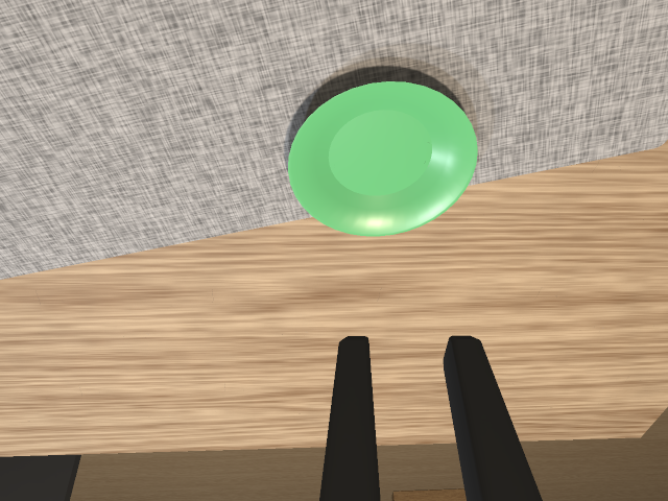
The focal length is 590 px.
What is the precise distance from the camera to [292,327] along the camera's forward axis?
2.253ft

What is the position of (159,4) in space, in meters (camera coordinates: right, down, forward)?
(-0.124, -0.174, 0.417)

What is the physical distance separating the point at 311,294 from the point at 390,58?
0.284m

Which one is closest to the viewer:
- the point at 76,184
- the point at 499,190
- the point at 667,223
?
the point at 76,184

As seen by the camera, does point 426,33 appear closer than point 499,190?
Yes

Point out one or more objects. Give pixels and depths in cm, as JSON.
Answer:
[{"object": "plate", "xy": [382, 159], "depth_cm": 51.8}]

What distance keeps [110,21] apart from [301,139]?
0.164 m

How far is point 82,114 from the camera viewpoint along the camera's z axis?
1.556ft

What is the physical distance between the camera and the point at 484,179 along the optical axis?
547 millimetres

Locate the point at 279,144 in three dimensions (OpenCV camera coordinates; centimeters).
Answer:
(-4.7, -9.1, 50.6)

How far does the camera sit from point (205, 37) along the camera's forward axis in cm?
43.5

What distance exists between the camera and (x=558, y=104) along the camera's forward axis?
49.5 cm

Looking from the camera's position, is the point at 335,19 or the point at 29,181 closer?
the point at 335,19

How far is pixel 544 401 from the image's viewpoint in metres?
0.843

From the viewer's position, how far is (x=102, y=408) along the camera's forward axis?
786mm

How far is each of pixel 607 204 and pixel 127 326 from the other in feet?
1.735

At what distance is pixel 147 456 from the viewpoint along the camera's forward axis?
252.7 cm

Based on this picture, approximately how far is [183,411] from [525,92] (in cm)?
59.9
